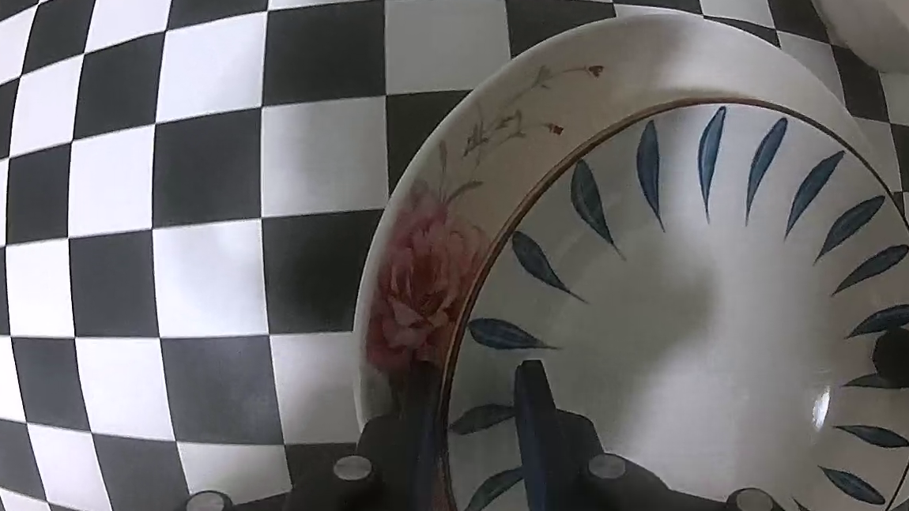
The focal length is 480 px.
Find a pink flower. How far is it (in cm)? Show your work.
Location: (432, 258)
Edges: (388, 372), (450, 213)
Apparent size = √((450 - 388)² + (372 - 213)²) = 171 px
True size ≈ 4.2 cm
Depth = focal length · true size / apparent size = 480 · 4.2 / 171 = 11.8 cm
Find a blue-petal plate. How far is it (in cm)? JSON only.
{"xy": [705, 279], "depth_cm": 14.5}
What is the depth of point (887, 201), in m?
0.121
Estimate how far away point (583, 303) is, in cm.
13.6
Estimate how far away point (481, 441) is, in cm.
12.1
